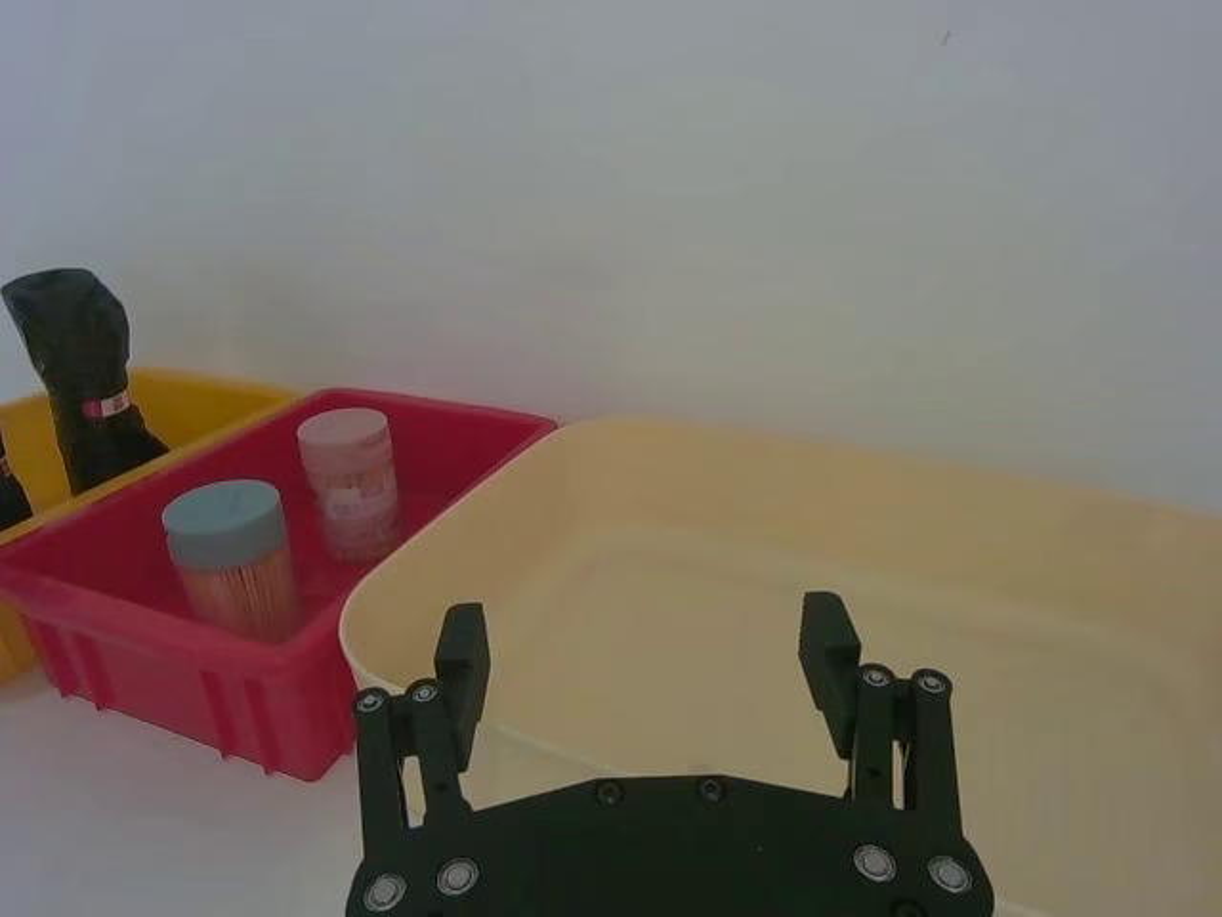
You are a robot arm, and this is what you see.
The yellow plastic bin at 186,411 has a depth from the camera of 0.537 m.
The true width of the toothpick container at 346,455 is 0.045 m.
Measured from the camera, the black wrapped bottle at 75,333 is 0.407 m away.
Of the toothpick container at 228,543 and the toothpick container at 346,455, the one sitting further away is the toothpick container at 346,455.
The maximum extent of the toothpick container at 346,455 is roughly 0.091 m.
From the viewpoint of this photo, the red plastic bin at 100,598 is 0.301 m away.
